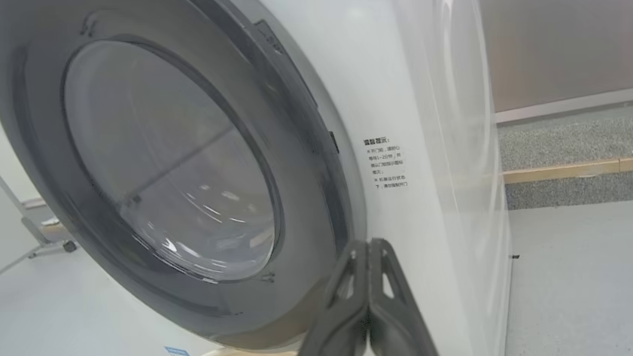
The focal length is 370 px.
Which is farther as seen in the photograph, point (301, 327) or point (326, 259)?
point (301, 327)

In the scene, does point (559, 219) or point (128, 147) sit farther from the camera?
point (559, 219)

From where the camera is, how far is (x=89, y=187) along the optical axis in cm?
56.2

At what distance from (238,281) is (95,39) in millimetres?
304

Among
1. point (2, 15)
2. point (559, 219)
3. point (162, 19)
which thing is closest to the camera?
point (162, 19)

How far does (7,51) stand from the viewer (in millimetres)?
434

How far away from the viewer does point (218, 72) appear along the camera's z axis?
1.034ft

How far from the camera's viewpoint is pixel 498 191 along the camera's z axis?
63.8 centimetres

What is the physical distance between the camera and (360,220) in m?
0.334

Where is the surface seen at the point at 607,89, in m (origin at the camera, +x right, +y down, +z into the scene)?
(0.876, -0.271, 1.012)

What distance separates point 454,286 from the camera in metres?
0.350

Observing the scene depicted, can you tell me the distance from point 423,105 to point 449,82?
10.0 cm

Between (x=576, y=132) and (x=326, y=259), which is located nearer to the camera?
(x=326, y=259)

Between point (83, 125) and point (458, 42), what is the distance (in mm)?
476

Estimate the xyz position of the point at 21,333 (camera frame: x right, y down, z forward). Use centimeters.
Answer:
(-103.1, 54.6, 138.6)

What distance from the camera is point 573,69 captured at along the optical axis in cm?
102.4

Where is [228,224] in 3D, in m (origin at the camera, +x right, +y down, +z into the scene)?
(-0.124, 0.068, 0.549)

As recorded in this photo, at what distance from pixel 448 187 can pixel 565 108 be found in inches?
38.11

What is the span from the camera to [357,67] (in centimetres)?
29.2

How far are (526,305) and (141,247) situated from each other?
2.238 ft

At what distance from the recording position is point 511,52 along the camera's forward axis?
107.0cm

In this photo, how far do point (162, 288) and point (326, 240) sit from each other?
1.027 feet

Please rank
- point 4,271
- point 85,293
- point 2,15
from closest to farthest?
1. point 2,15
2. point 85,293
3. point 4,271
